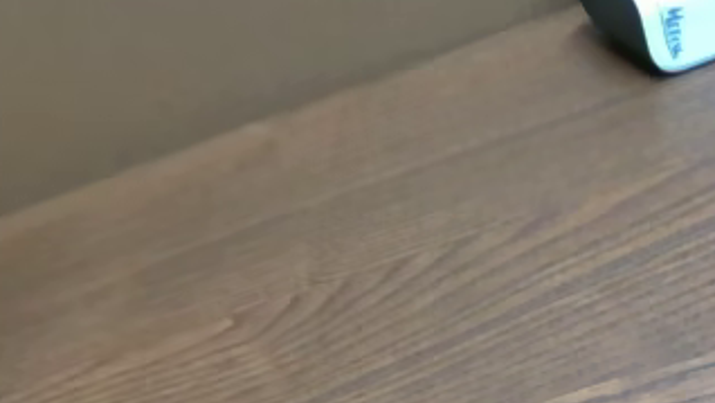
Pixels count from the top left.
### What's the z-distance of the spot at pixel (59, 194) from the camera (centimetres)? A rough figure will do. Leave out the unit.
67

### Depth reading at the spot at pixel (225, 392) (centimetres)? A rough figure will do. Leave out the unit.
36

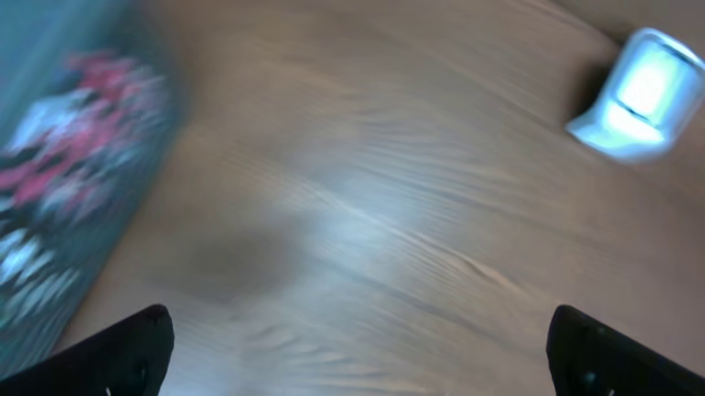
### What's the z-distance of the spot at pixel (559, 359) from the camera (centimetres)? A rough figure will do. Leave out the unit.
8

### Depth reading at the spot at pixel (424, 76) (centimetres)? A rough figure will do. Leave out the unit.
45

